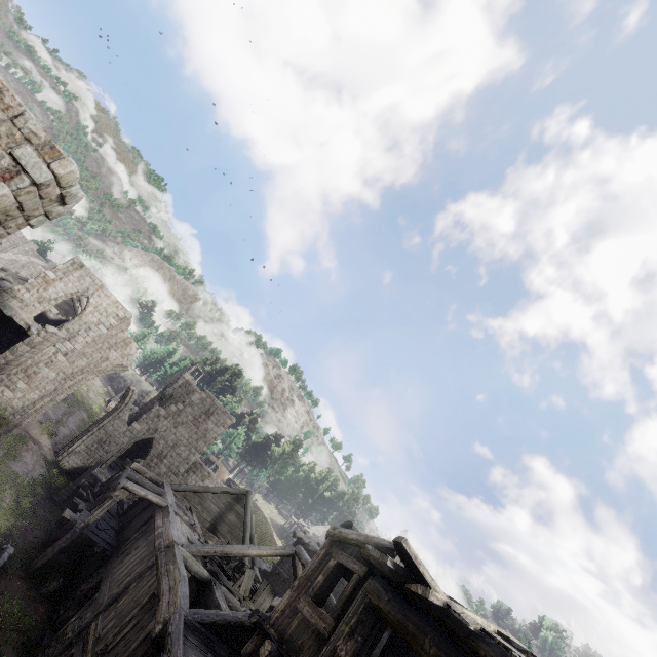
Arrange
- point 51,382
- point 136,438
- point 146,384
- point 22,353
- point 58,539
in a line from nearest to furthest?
point 58,539, point 22,353, point 51,382, point 136,438, point 146,384

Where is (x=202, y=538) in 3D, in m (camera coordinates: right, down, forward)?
(-6.80, 11.35, 17.77)

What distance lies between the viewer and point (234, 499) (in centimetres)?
2361

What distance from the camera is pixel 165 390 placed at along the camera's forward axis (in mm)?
31969

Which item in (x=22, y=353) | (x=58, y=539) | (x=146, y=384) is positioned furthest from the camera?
(x=146, y=384)

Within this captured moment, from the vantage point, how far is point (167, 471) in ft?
92.2

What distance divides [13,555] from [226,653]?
12.5 metres

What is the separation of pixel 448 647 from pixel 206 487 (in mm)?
21025

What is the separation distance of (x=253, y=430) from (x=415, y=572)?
7573 centimetres

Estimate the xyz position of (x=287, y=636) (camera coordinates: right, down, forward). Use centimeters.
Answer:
(-92, 698, 743)

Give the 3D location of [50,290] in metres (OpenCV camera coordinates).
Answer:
(-21.16, -2.93, 25.03)

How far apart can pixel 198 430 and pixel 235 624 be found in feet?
70.8

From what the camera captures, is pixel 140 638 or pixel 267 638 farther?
pixel 140 638

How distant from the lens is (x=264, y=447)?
217 feet

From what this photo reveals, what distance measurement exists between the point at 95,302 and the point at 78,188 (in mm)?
23265

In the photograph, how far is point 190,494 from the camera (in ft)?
73.3

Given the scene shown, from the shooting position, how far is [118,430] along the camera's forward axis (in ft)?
87.3

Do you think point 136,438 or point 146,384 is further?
point 146,384

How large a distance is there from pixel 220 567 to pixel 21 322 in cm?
1862

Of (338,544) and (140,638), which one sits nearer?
(338,544)

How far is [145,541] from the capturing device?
50.5ft

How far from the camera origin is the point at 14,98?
604cm

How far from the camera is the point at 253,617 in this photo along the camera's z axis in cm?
795
